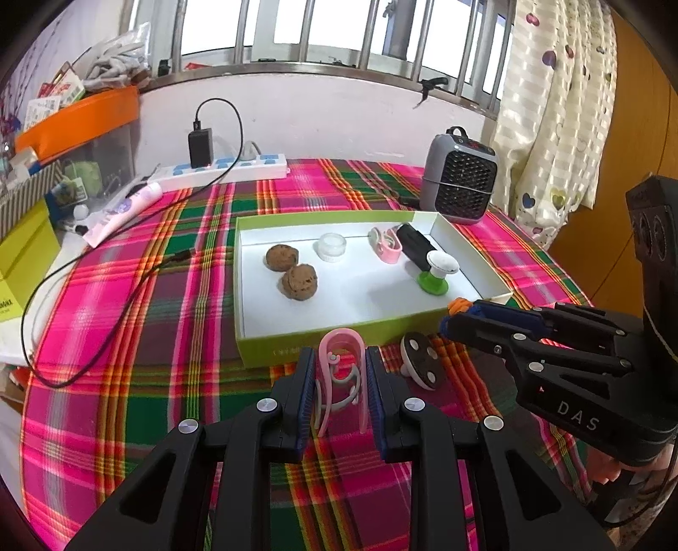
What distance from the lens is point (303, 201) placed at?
0.35 metres

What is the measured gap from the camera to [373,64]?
0.46m

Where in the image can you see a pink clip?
(343, 352)

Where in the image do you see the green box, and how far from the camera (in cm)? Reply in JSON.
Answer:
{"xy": [271, 352], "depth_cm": 16.0}

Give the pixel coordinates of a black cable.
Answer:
(182, 256)

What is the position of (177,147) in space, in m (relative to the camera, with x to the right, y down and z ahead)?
(-0.362, -0.316, 0.440)

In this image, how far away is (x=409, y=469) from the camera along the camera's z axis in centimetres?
13.0

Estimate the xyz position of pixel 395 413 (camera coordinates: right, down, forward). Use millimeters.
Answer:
(18, 40, 75)

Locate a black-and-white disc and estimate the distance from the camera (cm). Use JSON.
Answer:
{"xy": [419, 359], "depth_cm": 16.6}

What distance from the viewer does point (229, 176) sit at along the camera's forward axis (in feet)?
1.24

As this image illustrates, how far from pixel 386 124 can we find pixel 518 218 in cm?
51.8

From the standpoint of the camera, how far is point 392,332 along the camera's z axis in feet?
0.60

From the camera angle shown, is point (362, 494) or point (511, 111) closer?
point (362, 494)

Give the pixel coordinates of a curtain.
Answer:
(551,106)

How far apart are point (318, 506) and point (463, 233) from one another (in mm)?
370

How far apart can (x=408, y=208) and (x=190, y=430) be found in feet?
1.28

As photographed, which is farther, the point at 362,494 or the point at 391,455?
the point at 362,494

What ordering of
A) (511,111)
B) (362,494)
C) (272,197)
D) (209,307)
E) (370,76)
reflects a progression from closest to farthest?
(362,494) < (209,307) < (272,197) < (370,76) < (511,111)

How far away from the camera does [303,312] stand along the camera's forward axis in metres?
0.21

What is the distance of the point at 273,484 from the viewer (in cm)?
11.6

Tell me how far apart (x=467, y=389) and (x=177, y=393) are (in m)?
0.21

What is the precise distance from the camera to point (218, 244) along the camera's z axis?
0.854ft
